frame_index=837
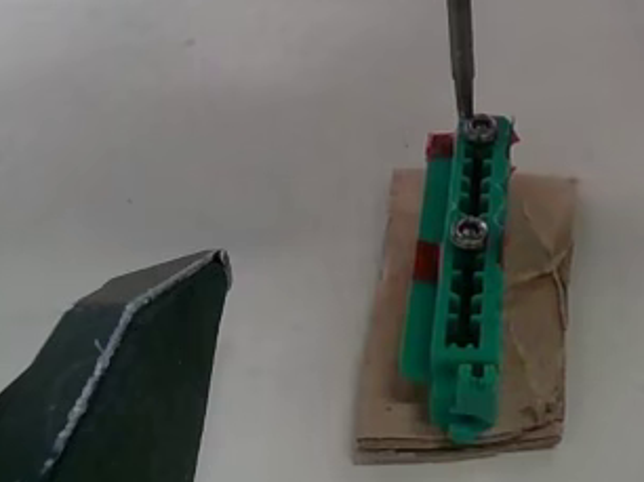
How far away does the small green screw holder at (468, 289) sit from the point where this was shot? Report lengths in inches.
Approx. 4.4 inches
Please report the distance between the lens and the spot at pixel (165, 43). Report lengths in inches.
Approx. 7.0 inches
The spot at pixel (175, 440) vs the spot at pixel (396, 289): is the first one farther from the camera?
Nope
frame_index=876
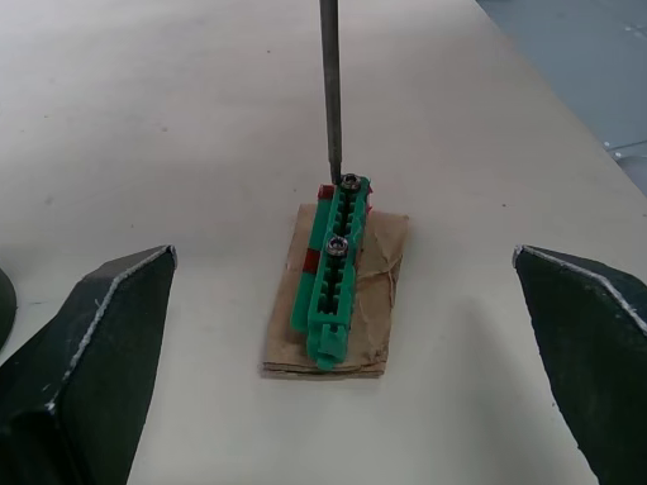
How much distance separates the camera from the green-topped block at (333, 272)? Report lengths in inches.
Approx. 4.5 inches
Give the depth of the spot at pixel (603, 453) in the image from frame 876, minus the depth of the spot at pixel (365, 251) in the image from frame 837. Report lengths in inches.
-2.2 inches
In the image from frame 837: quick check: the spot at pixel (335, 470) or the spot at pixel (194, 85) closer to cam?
The spot at pixel (335, 470)
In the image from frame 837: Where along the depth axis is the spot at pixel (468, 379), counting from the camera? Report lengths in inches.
Approx. 4.0 inches
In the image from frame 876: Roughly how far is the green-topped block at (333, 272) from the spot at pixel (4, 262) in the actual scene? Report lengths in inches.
Approx. 3.6 inches
